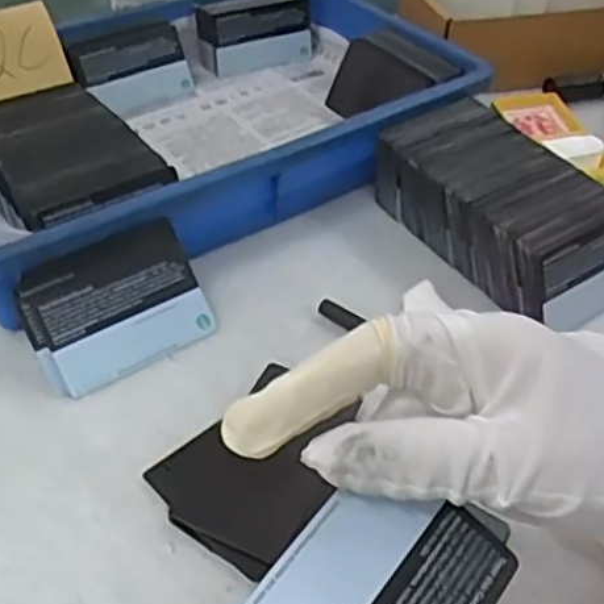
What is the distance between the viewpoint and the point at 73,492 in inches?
14.20

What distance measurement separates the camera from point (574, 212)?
0.437 m

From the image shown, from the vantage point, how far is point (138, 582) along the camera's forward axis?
33.3 centimetres

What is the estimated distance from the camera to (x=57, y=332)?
1.318 feet

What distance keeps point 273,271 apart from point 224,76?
9.56 inches

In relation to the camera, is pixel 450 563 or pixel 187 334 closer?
pixel 450 563

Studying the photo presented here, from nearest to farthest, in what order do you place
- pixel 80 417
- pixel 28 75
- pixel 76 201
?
pixel 80 417
pixel 76 201
pixel 28 75

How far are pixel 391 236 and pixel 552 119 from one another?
0.180m

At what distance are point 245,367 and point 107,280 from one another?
85mm

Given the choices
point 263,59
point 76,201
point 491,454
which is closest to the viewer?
point 491,454

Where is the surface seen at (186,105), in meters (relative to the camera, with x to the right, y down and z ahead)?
(-0.089, -0.151, 0.604)

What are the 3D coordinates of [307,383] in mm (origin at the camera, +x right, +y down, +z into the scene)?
(2, 23, 229)

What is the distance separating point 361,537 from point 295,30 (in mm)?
505

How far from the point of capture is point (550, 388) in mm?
231

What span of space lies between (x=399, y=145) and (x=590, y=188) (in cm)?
11.6

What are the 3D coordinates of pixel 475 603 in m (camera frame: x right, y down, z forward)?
(0.048, 0.084, 0.225)

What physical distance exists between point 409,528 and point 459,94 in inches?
14.33

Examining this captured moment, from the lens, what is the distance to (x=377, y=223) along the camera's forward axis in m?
0.516

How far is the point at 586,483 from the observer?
22.2 cm

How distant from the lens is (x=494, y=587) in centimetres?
22.9

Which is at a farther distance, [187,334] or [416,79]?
[416,79]

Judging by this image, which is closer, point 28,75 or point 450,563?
point 450,563

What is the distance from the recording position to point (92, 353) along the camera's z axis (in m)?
0.408
